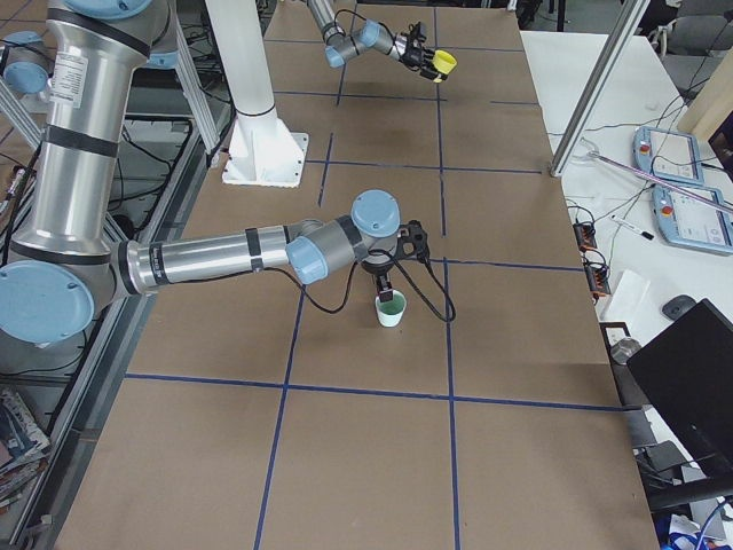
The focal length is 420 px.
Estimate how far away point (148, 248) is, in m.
0.729
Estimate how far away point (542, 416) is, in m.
0.983
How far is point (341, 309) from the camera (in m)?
1.142
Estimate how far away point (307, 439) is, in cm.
95.5
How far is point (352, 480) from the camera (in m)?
0.908
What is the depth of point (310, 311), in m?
1.139
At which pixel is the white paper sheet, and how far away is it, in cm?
(627, 303), 126.2 cm
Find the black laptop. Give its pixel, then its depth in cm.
(686, 371), 82.6 cm
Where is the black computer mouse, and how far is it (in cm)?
(678, 305), 124.2 cm
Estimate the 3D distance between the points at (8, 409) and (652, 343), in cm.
211.5
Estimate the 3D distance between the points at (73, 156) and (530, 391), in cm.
100.9
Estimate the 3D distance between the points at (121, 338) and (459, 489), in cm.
174.8
